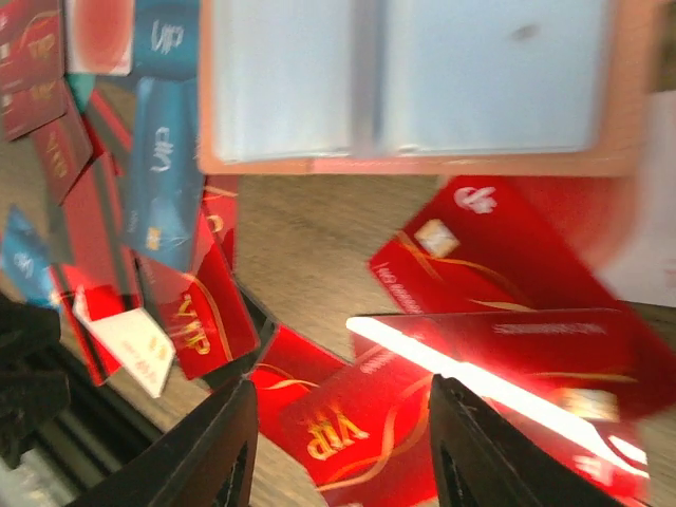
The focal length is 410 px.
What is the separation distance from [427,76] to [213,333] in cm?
14.1

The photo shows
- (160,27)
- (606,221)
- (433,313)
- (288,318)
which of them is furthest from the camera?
(160,27)

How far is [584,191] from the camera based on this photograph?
113 mm

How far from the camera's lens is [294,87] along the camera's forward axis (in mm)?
144

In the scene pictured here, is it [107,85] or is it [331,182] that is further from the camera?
[107,85]

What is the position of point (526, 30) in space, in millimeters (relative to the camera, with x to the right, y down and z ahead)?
(52, -60, 110)

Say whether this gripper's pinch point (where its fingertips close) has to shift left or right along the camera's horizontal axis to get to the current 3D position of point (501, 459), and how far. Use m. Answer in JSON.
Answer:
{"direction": "right", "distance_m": 0.023}

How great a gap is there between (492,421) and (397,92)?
101mm

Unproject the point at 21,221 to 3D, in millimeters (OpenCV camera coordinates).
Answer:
(-216, -22, 281)

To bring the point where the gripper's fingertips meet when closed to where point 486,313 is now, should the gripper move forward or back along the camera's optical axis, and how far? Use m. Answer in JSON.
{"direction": "forward", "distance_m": 0.033}

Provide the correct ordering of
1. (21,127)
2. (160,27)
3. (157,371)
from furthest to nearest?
(21,127)
(157,371)
(160,27)

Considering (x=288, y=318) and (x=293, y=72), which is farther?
(x=288, y=318)

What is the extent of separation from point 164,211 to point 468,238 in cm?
14.4

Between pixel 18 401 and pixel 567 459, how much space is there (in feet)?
0.587

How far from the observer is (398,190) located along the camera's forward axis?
141 millimetres

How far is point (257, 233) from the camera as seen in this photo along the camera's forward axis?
0.574 feet

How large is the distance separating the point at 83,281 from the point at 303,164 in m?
0.171

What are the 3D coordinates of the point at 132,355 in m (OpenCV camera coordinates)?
(-0.112, 0.056, 0.225)

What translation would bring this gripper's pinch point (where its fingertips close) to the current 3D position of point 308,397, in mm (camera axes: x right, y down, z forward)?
(-13, 24, 72)

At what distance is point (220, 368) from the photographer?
0.628ft

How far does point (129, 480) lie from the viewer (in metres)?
0.054

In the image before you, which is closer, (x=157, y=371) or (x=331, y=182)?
(x=331, y=182)

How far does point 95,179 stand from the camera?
0.228 meters

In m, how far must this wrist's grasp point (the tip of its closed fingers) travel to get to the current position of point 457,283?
0.058

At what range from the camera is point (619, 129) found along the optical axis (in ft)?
0.341

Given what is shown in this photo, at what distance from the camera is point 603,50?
4.05 inches

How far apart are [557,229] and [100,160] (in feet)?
0.736
